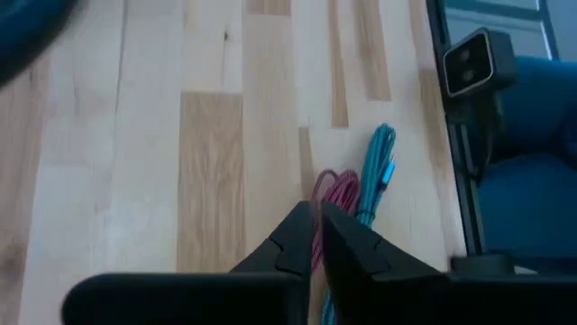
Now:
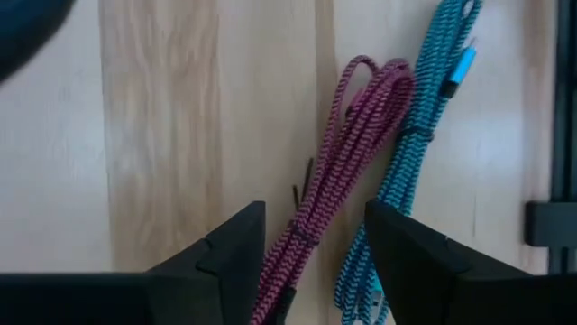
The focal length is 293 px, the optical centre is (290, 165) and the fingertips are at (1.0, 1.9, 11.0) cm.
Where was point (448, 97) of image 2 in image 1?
[382, 191]
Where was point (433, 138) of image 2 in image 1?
[375, 217]
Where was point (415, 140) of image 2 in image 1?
[364, 217]
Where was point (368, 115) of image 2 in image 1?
[333, 205]
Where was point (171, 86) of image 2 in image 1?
[216, 191]
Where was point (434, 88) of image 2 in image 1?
[372, 186]
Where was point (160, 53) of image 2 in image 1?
[211, 173]
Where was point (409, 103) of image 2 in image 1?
[358, 195]
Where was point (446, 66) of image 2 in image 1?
[378, 174]
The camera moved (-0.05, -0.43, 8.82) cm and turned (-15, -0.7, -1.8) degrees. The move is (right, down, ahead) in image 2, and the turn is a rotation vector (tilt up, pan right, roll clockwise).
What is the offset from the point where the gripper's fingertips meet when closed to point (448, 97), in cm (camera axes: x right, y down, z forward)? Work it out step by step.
Match in image 1: (382, 191)
Lens distortion: small
Corrected for the turn = (382, 191) rotated by (15, 0.7, 1.8) degrees = (387, 117)
Shift in x = 387 − 448 = -61 px
Pixels from centre = 387 − 290 = 97 px
Depth = (focal length × move right − pixels from centre × move ahead) / shift = (293 × (-0.05) − 97 × 8.82) / (-61) = (-14.65 − 855.54) / (-61) = -870.19 / (-61) = 14.3 cm
Right of the camera = (x − centre x) × depth / focal length = (448 − 290) × 14.3 / 293 = 7.7 cm
Down from the camera = (y − centre y) × depth / focal length = (97 − 165) × 14.3 / 293 = -3.3 cm
Offset = (right, down, depth) − fingertips = (7.7, -3.3, 14.3) − (1.0, 1.9, 11.0) = (6.7, -5.2, 3.3) cm
Between the fingers? no
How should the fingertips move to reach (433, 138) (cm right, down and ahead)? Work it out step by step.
Match in image 1: (375, 217)
Lens distortion: small
Corrected for the turn = (375, 217) rotated by (15, 0.7, 1.8) degrees = (377, 142)
Shift in x = 377 − 433 = -56 px
Pixels from centre = 377 − 290 = 87 px
Depth = (focal length × move right − pixels from centre × move ahead) / shift = (293 × (-0.05) − 87 × 8.82) / (-56) = (-14.65 − 767.34) / (-56) = -781.99 / (-56) = 14.0 cm
Right of the camera = (x − centre x) × depth / focal length = (433 − 290) × 14.0 / 293 = 6.8 cm
Down from the camera = (y − centre y) × depth / focal length = (138 − 165) × 14.0 / 293 = -1.3 cm
Offset = (right, down, depth) − fingertips = (6.8, -1.3, 14.0) − (1.0, 1.9, 11.0) = (5.8, -3.2, 3.0) cm
Between the fingers? no
